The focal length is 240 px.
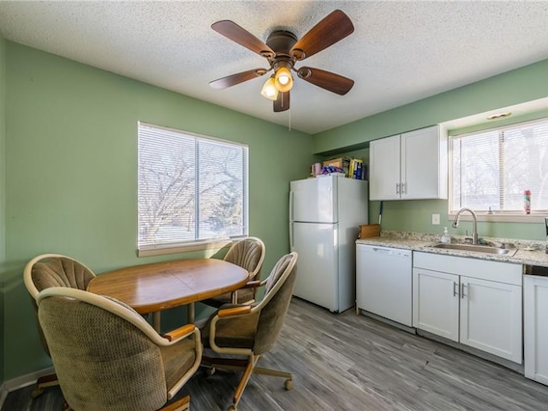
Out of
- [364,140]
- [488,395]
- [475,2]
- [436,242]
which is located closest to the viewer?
[475,2]

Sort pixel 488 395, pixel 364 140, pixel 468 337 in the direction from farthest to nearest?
pixel 364 140
pixel 468 337
pixel 488 395

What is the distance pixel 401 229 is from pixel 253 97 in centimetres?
244

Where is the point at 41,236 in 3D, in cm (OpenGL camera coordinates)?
(-176, -24, -189)

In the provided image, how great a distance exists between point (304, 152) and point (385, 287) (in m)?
2.24

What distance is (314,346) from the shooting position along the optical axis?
2.24m

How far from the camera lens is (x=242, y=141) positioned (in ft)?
10.2

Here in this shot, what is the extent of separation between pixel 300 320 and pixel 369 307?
82 cm

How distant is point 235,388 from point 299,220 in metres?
2.04

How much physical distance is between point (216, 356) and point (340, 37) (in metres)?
2.57

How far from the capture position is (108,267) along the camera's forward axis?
2.16 metres

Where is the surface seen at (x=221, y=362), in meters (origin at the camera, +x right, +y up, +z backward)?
(-0.39, -1.17, -1.80)

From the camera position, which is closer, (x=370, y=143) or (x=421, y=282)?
(x=421, y=282)

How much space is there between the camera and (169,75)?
2.24 meters

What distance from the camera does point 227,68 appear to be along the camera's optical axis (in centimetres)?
209

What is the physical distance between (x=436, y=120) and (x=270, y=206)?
2173 millimetres

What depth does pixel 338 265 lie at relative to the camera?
2931 millimetres

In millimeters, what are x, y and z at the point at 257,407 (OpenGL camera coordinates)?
(-106, -1314, -1563)

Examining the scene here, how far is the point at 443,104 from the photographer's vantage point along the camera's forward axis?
2.44 meters

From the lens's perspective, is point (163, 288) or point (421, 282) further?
point (421, 282)

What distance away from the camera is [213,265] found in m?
2.28

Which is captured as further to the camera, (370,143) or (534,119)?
(370,143)

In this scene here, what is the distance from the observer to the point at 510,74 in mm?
2023
